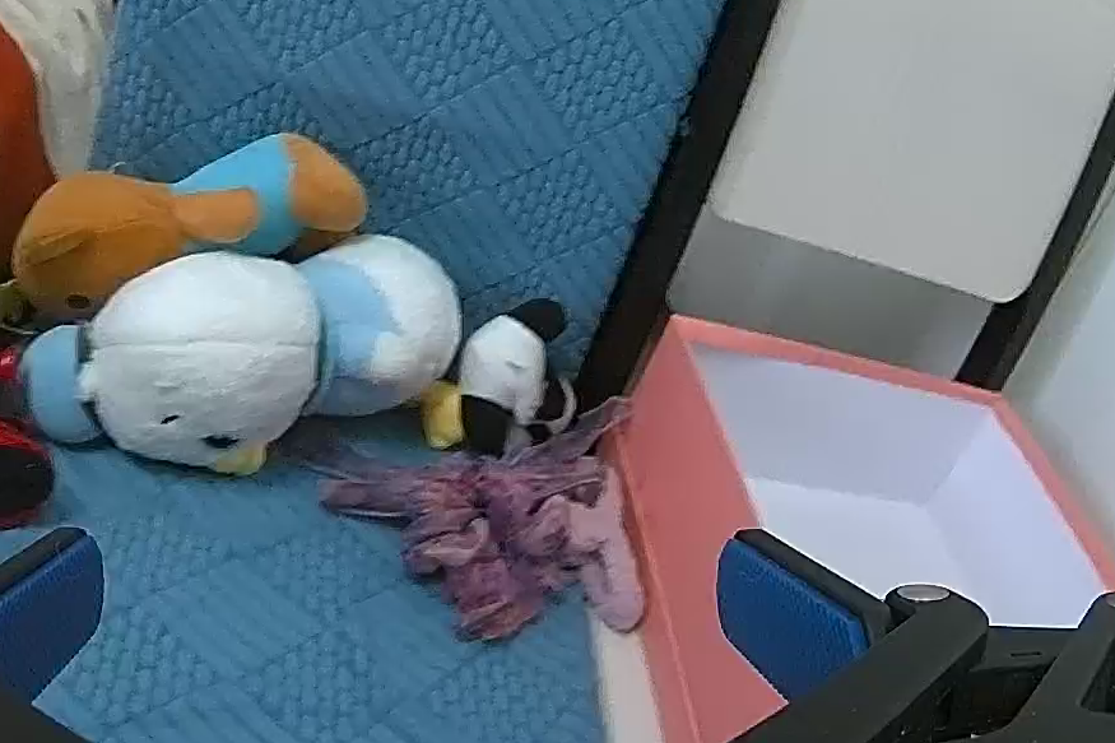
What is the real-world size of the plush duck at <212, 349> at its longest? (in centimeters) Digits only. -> 24.4
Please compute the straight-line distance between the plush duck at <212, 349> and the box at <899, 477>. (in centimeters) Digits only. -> 53.7
